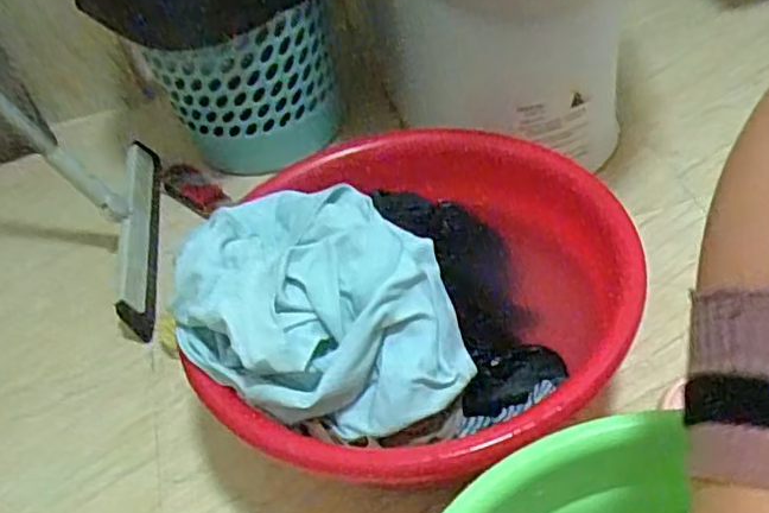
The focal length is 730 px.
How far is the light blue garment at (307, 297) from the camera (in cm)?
55.2
